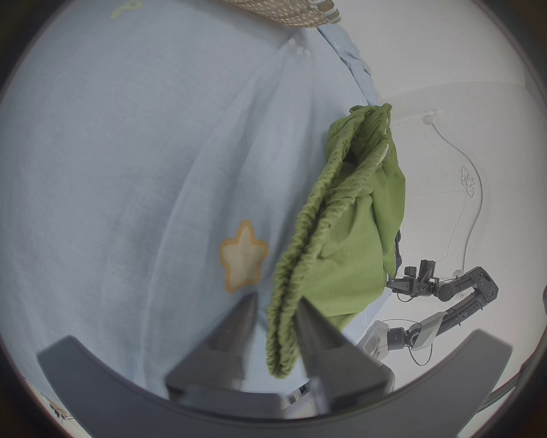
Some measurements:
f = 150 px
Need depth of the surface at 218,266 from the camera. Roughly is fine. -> 7 centimeters.
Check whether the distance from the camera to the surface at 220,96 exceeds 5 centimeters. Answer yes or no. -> Yes.
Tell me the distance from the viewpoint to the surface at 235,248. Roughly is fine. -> 8 centimeters.
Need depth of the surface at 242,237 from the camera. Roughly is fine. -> 8 centimeters.
